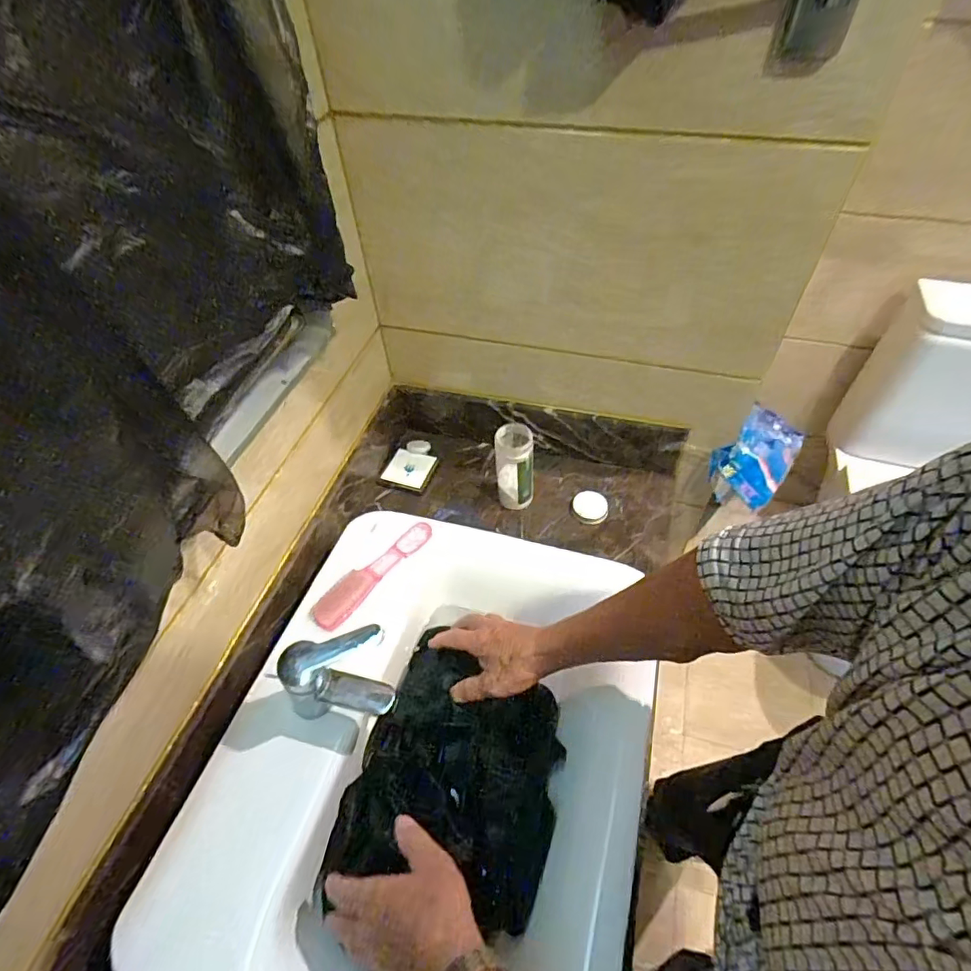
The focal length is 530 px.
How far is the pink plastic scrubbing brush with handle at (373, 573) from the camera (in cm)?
71.1
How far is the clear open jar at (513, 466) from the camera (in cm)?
87.5
